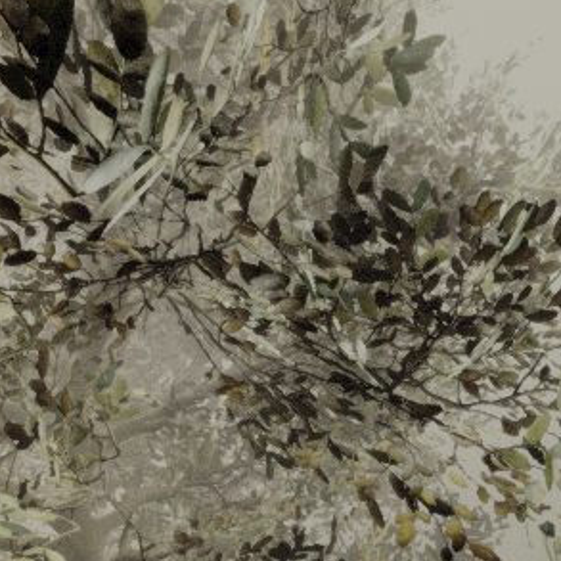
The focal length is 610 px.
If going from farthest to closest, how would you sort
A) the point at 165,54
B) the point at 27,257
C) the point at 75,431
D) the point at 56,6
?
the point at 75,431, the point at 27,257, the point at 56,6, the point at 165,54

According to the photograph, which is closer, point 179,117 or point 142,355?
point 179,117

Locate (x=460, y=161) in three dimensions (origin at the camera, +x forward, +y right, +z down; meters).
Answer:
(8.70, 2.17, -1.39)

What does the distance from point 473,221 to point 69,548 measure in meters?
6.17

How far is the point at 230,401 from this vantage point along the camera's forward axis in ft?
9.76

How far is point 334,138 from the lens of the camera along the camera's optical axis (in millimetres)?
2660

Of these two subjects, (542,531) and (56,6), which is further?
(542,531)

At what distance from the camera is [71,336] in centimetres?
446

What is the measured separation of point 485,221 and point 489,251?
0.43 ft

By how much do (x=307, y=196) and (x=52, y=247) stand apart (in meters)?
4.56

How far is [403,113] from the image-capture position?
30.1 ft

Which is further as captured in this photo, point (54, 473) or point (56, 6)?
point (54, 473)

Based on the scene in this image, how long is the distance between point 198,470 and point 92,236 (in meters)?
6.52

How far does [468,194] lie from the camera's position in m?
5.87

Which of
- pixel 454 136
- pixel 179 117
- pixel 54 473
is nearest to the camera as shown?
pixel 179 117

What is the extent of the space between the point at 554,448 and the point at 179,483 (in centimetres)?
619

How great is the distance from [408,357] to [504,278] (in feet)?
1.95

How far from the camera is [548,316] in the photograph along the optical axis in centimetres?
299

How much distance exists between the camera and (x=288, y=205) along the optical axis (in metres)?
3.80

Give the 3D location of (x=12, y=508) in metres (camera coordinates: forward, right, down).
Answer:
(3.39, -1.65, 1.40)

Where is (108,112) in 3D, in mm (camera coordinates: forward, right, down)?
(1429, -400, -369)

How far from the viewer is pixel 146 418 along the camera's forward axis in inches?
294

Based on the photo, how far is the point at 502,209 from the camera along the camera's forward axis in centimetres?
301
